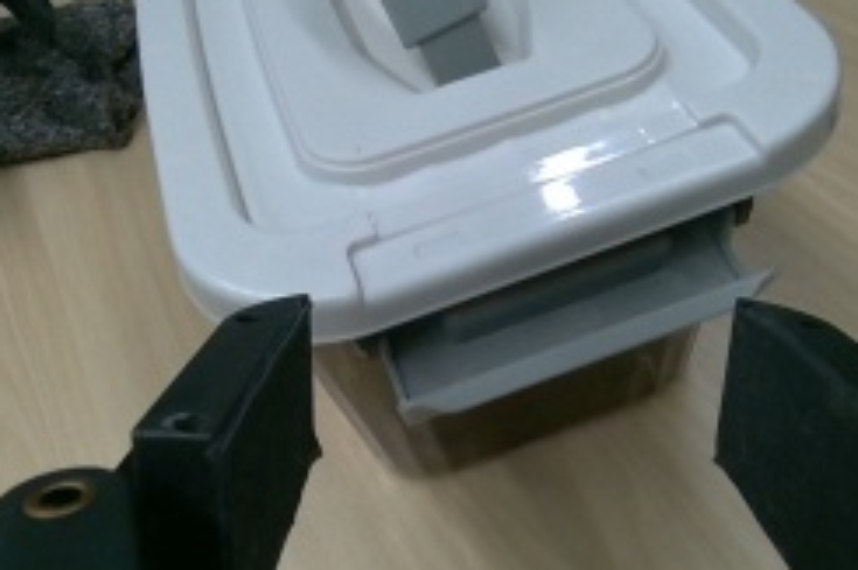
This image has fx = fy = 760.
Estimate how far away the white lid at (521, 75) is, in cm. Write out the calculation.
Real span ≈ 17.5 cm
Edges: (151, 128), (823, 32)
Span in pixels = √((823 − 151)² + (128 − 32)²) = 679 px
Depth = focal length × real span ÷ span in pixels = 760 × 17.5 ÷ 679 = 19.6 cm
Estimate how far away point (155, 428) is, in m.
0.07
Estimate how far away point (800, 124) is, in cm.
17.5
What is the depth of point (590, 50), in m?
0.20
